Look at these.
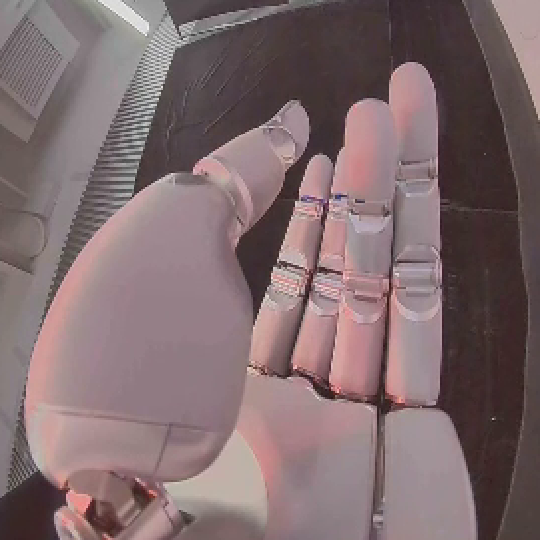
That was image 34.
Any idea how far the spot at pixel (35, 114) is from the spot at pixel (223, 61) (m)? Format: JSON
{"value_m": 1.350}
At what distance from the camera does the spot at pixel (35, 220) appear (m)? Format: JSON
{"value_m": 1.208}
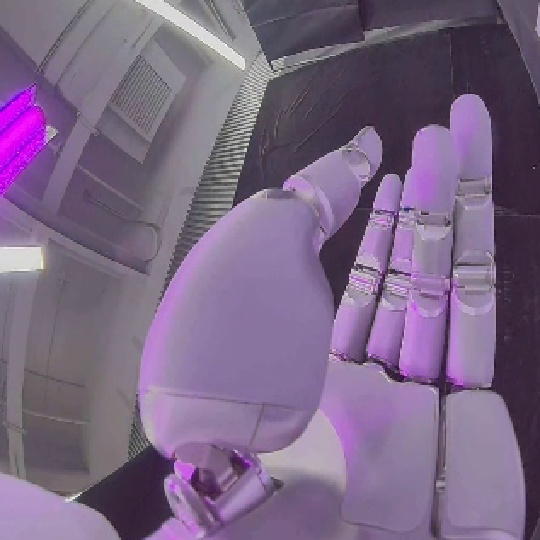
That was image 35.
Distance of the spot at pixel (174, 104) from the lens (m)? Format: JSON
{"value_m": 1.726}
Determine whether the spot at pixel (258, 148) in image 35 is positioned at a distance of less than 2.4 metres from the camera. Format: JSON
{"value": true}
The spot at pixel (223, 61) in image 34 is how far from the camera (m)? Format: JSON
{"value_m": 1.052}
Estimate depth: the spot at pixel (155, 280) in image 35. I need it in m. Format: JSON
{"value_m": 1.520}
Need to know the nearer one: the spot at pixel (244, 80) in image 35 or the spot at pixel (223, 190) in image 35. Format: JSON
{"value": "spot at pixel (223, 190) in image 35"}
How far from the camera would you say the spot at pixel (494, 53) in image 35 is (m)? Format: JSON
{"value_m": 0.464}
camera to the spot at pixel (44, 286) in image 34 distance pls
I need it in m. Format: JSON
{"value_m": 1.142}
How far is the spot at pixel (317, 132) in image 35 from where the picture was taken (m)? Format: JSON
{"value_m": 0.940}
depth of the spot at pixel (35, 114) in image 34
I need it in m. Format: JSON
{"value_m": 1.197}
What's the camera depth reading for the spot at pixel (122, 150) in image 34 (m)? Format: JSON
{"value_m": 1.142}
